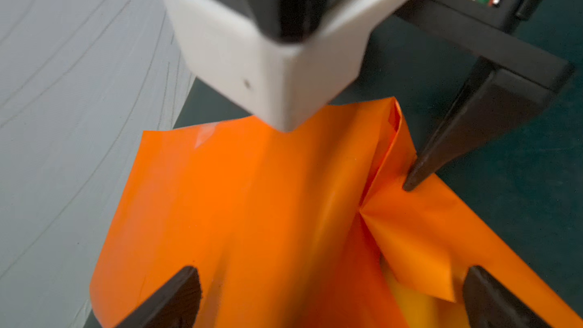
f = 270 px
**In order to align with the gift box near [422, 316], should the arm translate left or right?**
right

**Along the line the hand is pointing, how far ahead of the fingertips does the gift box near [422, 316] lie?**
12mm

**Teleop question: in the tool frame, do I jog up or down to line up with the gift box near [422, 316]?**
down

